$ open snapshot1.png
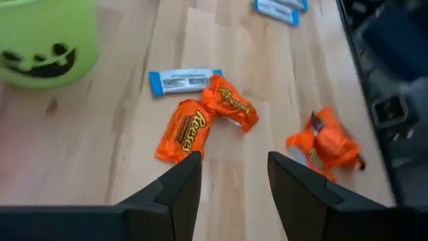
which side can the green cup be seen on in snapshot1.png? Left
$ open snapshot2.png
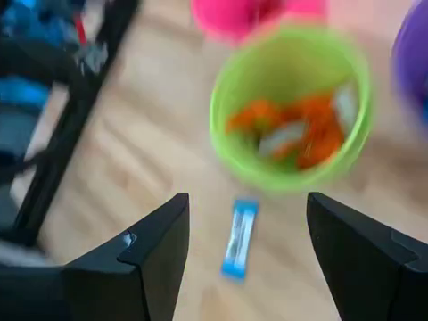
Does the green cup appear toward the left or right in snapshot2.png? Right
